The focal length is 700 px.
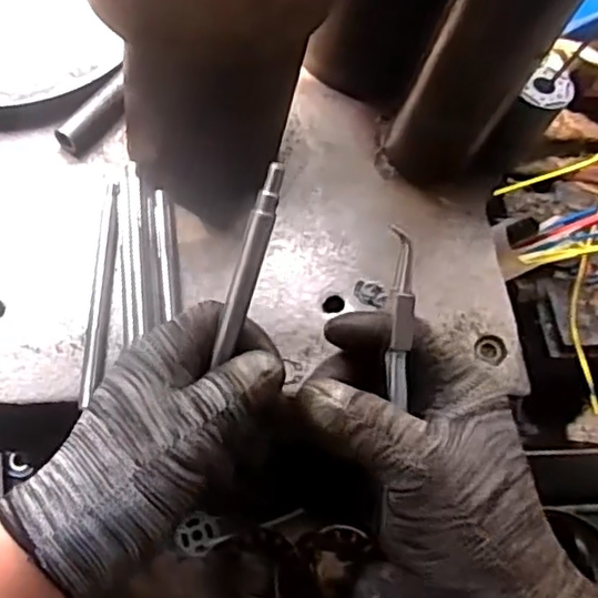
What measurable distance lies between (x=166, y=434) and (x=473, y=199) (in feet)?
1.077

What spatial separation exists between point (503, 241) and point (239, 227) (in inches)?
9.31

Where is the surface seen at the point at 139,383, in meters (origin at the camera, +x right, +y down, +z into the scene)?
(-0.073, 0.038, 0.307)

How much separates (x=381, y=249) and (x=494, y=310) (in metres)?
0.083

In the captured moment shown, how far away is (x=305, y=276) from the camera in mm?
483

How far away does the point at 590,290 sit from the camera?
621 mm

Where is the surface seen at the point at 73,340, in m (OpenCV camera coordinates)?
(-0.148, 0.027, 0.434)

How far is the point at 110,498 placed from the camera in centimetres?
28.8

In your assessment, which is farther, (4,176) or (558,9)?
(4,176)

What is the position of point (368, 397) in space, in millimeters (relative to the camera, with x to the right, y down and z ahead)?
(27, 43, 320)

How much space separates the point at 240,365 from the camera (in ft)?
1.070

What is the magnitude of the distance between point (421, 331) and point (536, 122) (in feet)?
0.745

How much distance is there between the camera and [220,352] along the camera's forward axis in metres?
0.342

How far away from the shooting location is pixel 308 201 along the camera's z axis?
0.507 m

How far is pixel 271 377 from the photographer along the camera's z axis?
33.0 centimetres

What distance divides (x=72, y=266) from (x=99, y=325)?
49 mm

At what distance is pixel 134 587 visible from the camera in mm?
787

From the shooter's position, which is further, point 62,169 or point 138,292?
point 62,169

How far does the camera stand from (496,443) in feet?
1.046

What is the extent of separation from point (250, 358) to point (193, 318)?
3.6cm
